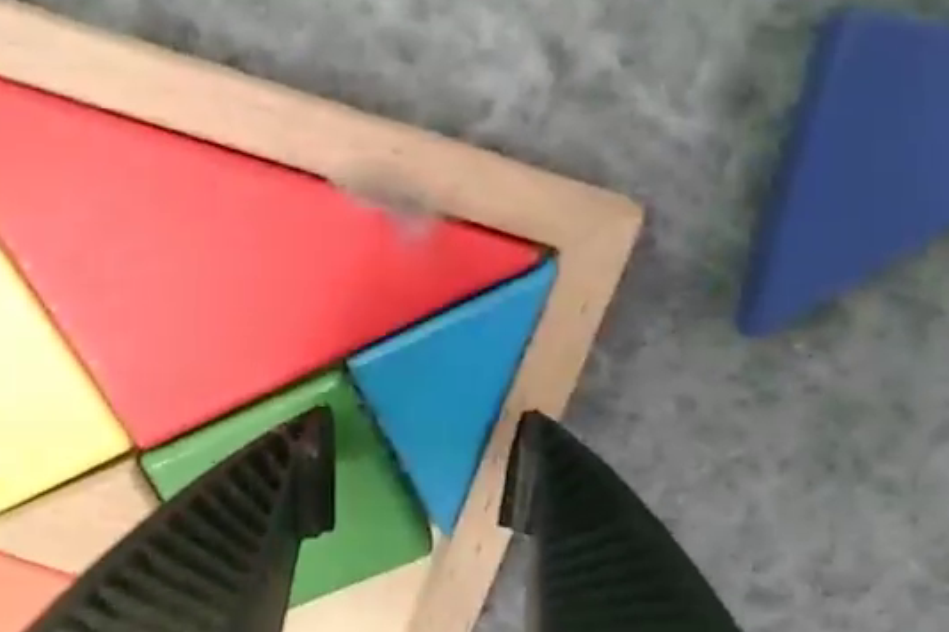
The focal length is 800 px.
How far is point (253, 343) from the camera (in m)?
0.13
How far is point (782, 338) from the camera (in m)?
0.13
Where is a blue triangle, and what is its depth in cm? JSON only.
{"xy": [866, 178], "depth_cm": 11.7}
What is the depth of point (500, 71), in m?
0.12
